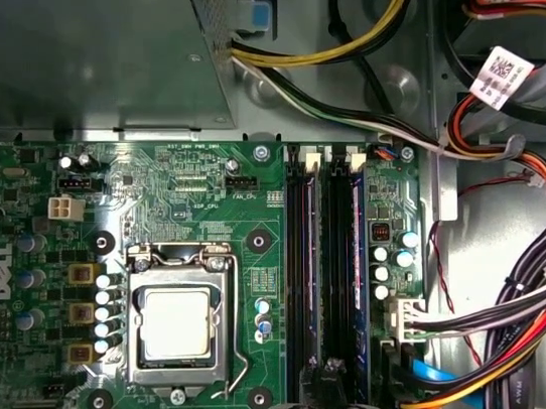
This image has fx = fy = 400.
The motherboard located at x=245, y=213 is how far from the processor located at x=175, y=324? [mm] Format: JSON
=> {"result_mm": 62}
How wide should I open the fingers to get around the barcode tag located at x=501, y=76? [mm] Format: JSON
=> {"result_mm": 13}
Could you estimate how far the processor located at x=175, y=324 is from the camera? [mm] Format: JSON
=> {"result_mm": 185}
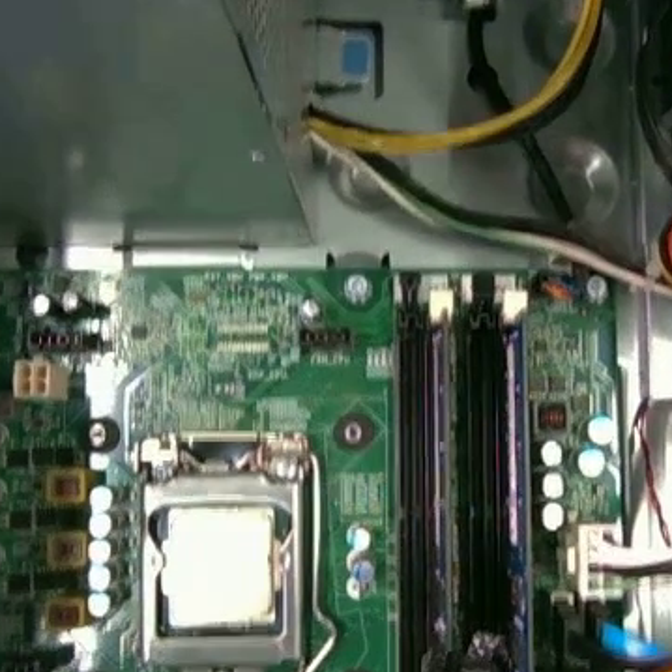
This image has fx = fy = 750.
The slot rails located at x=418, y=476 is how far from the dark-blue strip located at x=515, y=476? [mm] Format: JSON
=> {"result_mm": 30}
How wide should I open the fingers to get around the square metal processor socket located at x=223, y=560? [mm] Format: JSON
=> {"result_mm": 32}
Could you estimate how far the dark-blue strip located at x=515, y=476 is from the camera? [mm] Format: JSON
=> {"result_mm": 204}
